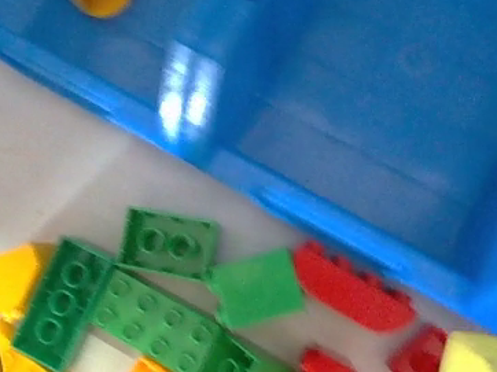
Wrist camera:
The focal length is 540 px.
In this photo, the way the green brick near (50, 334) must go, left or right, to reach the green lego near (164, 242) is right.
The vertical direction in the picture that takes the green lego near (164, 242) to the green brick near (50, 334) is down.
